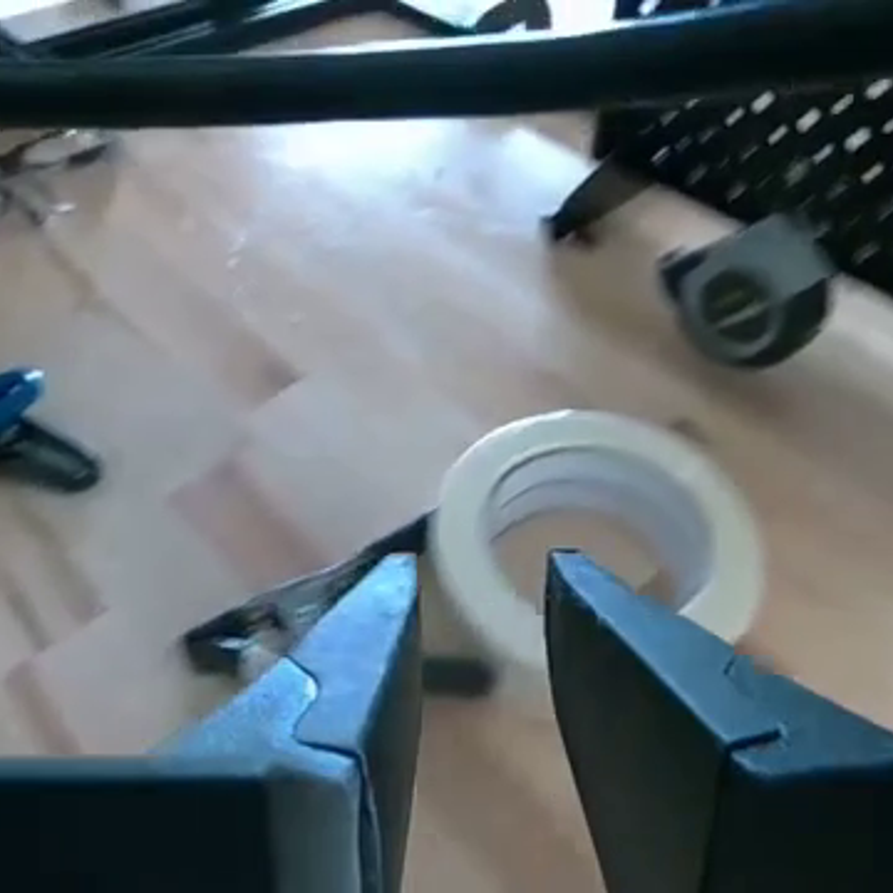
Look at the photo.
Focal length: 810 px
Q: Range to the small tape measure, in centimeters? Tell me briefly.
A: Looks like 34 cm.
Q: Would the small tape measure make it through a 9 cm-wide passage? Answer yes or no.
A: yes
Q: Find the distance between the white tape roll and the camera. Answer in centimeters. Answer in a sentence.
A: The camera is 33 cm from the white tape roll.
